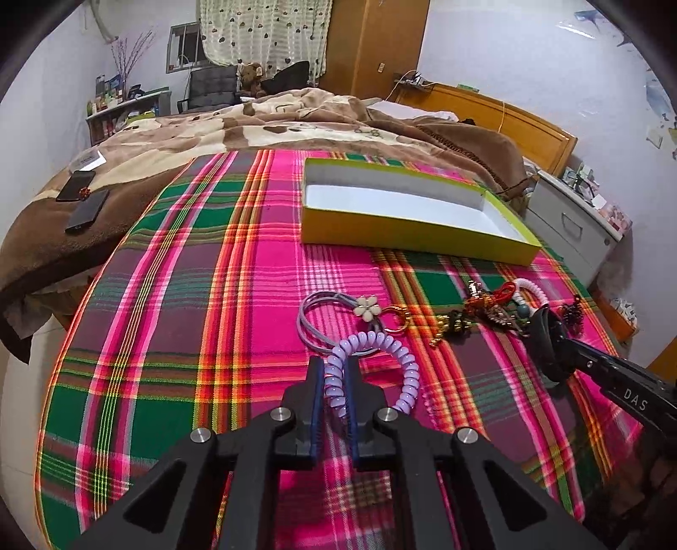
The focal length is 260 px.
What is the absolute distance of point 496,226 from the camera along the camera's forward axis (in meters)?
0.316

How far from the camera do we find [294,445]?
66 millimetres

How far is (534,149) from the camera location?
2.872 ft

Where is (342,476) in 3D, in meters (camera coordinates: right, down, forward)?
(0.003, 0.085, 0.101)

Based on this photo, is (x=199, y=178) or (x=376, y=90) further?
(x=376, y=90)

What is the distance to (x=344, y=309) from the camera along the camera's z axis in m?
0.176

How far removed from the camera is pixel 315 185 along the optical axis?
30.9 cm

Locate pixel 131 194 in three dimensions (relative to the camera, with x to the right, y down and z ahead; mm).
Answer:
(-411, -203, 373)

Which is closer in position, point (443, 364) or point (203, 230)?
point (443, 364)

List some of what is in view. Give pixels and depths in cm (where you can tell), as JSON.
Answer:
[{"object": "plaid cloth", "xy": [211, 253], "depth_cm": 19.4}, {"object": "flower", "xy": [367, 308], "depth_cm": 16.1}, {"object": "yellow box", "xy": [406, 233], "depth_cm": 21.9}, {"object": "brown blanket", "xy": [296, 122], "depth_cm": 87.3}, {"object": "lilac spiral bracelet", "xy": [380, 343]}]

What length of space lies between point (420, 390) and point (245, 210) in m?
0.231

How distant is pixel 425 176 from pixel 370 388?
335 millimetres

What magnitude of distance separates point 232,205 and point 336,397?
226 millimetres

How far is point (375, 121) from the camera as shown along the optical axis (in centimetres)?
103.0

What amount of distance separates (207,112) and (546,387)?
1.637 metres

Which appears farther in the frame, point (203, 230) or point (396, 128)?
point (396, 128)

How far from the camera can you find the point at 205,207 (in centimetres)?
24.4

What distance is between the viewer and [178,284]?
0.549ft
